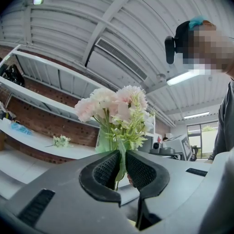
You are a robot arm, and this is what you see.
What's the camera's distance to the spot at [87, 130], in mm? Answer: About 1238 mm
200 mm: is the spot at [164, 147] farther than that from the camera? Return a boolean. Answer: False
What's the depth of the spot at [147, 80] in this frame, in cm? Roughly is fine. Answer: About 168 cm
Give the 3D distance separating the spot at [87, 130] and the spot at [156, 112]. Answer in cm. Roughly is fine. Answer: About 245 cm
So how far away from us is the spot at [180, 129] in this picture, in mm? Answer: About 3381 mm
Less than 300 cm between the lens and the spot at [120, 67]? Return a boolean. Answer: True
